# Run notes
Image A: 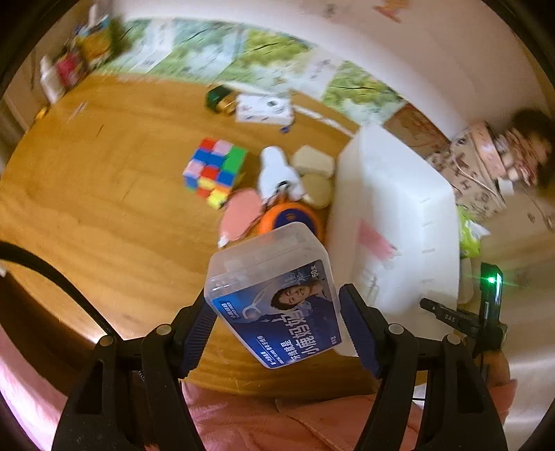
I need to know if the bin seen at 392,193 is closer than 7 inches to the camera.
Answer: nope
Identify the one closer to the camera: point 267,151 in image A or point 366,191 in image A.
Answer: Looks like point 267,151 in image A.
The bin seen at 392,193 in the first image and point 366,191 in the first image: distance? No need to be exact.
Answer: Around 3 inches.
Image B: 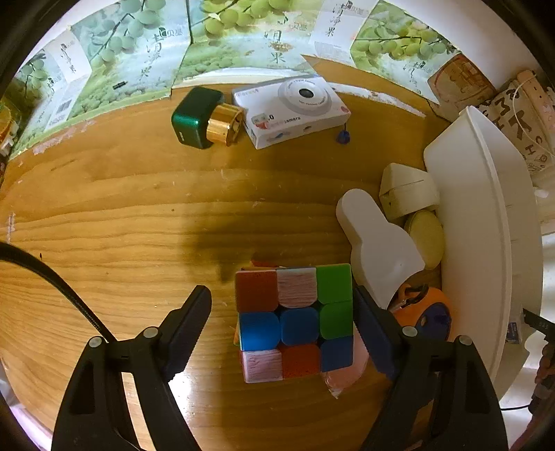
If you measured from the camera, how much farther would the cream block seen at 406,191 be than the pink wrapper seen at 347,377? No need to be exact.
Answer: 1 inch.
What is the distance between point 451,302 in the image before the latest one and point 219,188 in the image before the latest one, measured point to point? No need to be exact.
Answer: About 15 inches, straight-line.
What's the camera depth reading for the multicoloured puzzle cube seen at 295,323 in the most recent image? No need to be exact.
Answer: 3 inches or so.
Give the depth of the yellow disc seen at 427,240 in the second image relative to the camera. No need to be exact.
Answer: I'd say 6 inches.
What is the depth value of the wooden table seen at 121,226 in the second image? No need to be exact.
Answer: That's 5 inches.
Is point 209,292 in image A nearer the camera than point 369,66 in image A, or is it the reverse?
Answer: Point 209,292 in image A is nearer.
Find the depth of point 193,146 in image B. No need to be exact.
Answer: Approximately 6 inches.
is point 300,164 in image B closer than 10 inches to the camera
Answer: yep
